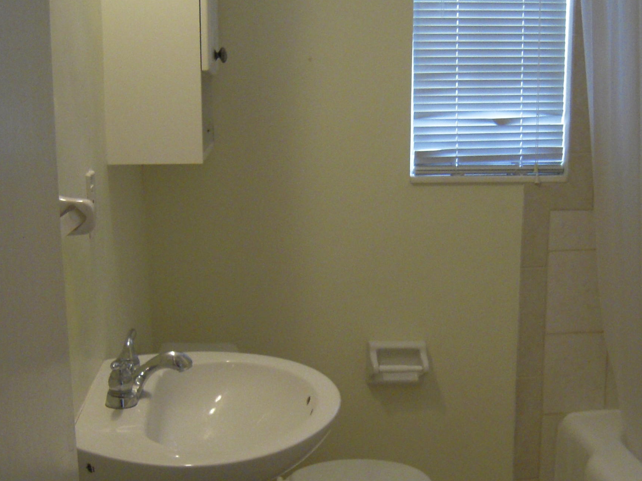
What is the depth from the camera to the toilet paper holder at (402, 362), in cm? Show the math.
Opposite edges: (370, 362), (429, 362)
Real span across the view ≈ 17.2 cm
Span in pixels = 429 - 370 = 59 px
Focal length ≈ 900 px
Distance = focal length * real span / span in pixels = 900 * 17.2 / 59 = 262.4 cm
